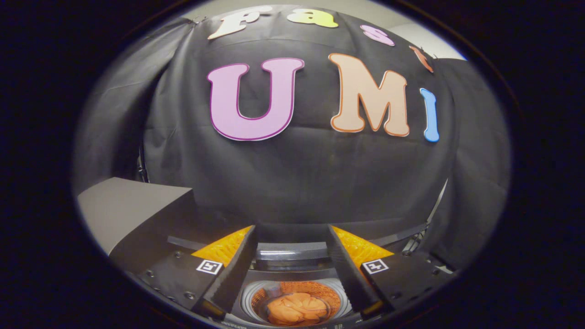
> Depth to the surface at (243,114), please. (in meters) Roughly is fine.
About 0.38 meters
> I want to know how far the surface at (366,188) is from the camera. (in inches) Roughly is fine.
About 18 inches
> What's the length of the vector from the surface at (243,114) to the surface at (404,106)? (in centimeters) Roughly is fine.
About 54 centimeters
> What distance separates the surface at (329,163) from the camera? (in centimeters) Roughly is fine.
About 43 centimeters
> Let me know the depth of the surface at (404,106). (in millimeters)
About 375 millimeters
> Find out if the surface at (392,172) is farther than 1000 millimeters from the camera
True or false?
False
